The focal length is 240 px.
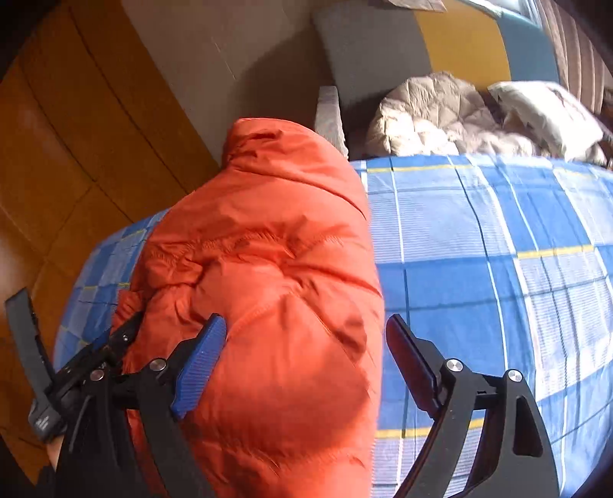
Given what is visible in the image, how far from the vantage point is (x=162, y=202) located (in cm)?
105.1

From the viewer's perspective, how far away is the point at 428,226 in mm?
236

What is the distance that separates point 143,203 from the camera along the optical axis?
0.94 meters

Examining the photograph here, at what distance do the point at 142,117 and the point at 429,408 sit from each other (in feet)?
4.66

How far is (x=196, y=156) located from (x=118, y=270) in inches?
44.33

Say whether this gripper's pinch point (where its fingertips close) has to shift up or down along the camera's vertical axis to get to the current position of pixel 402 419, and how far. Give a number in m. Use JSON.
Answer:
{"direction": "down", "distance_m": 0.090}

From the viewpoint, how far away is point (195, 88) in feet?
3.24

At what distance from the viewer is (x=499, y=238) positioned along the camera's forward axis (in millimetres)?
199

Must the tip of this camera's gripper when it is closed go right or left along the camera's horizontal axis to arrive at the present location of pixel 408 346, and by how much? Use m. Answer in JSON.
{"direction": "right", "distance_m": 0.041}

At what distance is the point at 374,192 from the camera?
0.941ft

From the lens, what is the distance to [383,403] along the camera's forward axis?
155 millimetres

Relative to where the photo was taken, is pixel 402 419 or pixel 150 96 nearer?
pixel 402 419

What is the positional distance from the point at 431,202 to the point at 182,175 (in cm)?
132.8

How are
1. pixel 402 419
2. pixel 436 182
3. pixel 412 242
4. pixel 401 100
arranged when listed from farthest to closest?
pixel 401 100 > pixel 436 182 > pixel 412 242 > pixel 402 419

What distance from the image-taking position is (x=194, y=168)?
4.161ft

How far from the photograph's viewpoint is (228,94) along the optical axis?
1.02m

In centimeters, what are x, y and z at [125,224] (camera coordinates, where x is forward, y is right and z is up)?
(84.0, -83.0, 14.5)

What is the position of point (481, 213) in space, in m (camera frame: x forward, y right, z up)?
(0.222, 0.207, 0.051)

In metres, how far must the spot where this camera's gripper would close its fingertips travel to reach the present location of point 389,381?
0.10

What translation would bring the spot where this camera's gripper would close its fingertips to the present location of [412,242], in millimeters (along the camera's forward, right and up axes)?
(103, 110, 51)

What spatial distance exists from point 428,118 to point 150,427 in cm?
76.3

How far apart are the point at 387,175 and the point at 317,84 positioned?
0.96m

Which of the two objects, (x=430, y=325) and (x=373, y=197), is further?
(x=373, y=197)

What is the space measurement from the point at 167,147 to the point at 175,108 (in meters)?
0.28

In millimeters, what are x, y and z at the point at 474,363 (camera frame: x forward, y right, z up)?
(148, 141, -91)

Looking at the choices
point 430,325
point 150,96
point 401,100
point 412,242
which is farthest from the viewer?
point 150,96
